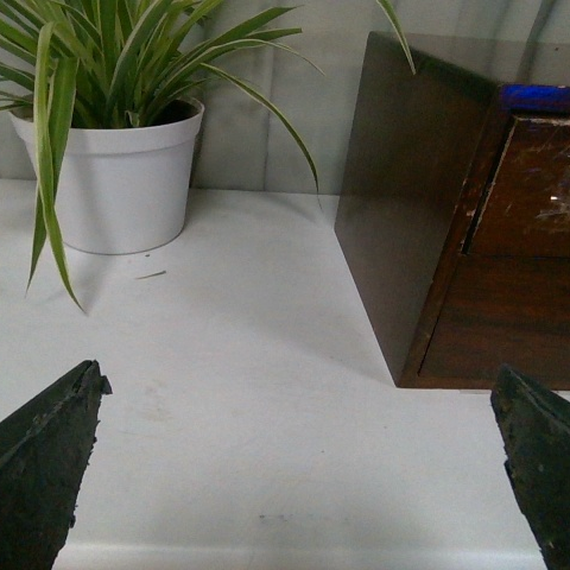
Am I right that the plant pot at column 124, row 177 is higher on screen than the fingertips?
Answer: Yes.
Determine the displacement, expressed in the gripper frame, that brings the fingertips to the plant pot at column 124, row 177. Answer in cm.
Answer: It's 12.1 cm left, 5.6 cm down and 33.7 cm forward in the gripper's frame.
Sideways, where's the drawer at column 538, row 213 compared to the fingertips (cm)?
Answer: Approximately 15.0 cm right.
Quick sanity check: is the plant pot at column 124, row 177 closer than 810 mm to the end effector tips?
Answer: Yes.
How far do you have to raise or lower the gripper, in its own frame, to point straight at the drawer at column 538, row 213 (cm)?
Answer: The TCP, moving up or down in the tool frame to center on the drawer at column 538, row 213, needs to go 2.6 cm down.
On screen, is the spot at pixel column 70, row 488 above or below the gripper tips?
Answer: In the picture, the spot at pixel column 70, row 488 is below the gripper tips.
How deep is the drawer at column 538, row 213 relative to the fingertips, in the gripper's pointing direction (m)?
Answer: Around 0.168 m forward.
